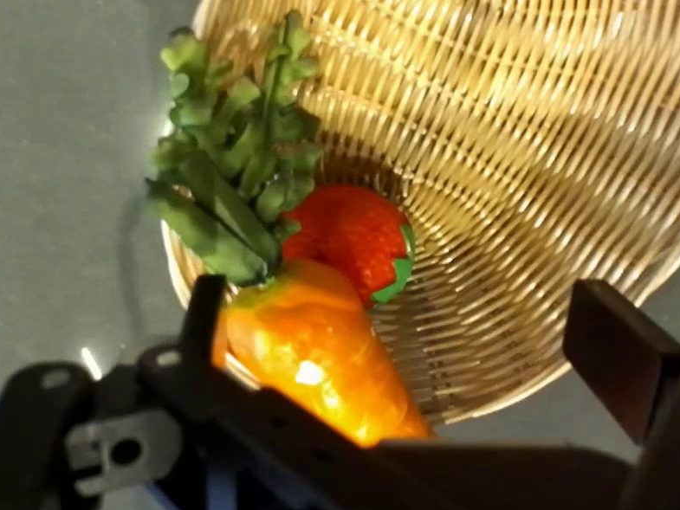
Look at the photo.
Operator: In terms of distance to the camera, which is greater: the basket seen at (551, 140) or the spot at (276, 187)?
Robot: The basket seen at (551, 140).
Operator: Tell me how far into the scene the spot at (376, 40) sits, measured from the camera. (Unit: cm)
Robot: About 21.4 centimeters.
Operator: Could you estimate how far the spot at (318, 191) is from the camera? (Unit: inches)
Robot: About 8.4 inches.
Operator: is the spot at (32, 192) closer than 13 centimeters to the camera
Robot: No.
